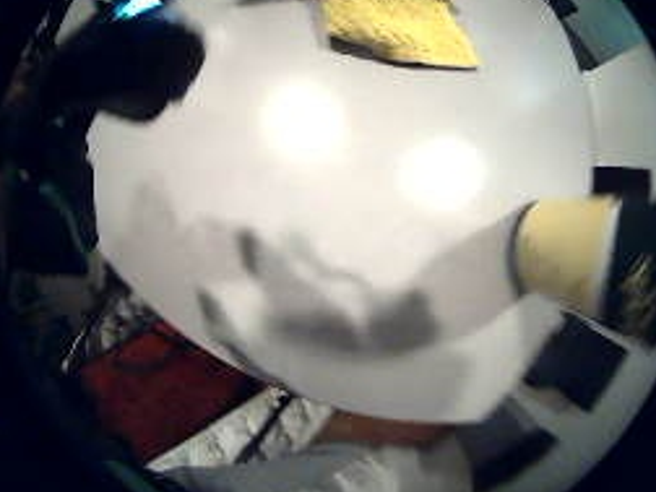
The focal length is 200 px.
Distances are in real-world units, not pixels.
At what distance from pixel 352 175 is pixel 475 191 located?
0.320 ft

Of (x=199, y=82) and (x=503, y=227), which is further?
(x=503, y=227)

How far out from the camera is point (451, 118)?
0.107m

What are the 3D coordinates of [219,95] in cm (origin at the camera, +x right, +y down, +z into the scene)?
(-7.6, -10.0, 9.9)

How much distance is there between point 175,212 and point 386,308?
19.1 centimetres

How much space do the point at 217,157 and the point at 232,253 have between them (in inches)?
2.77

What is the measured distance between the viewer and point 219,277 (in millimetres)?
149

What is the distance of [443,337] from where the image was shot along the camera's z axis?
177mm

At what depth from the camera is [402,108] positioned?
0.105 metres

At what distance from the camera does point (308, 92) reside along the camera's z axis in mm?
99

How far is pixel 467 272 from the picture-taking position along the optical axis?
0.151 meters

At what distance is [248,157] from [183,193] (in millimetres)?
60

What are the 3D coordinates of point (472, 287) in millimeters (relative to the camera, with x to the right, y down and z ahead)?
(134, 43, 156)

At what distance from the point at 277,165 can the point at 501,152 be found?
17.3cm

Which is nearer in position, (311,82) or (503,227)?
(311,82)

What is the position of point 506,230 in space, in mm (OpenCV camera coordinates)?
(158, -9, 133)

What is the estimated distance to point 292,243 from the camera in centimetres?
13.7

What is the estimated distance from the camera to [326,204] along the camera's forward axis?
12.7 cm

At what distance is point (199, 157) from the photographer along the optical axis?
0.374ft

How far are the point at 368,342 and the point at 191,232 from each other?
0.599 feet
